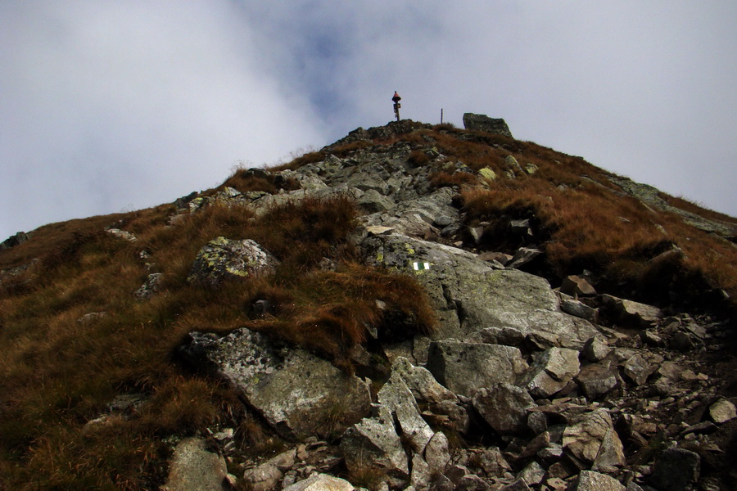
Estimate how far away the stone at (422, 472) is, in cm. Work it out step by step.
Endpoints: (419, 454), (418, 490)
Actual size ≈ 38.3 cm
Apparent size = √((419 - 418)² + (490 - 454)²) = 36 px
Focal length ≈ 380 px
Depth = focal length × actual size / apparent size = 380 × 38.3 / 36 = 404.3 cm
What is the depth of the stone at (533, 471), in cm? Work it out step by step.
Endpoints: (525, 482), (541, 466)
Actual size ≈ 22.5 cm
Apparent size = √((541 - 525)² + (482 - 466)²) = 23 px
Depth = focal length × actual size / apparent size = 380 × 22.5 / 23 = 371.7 cm
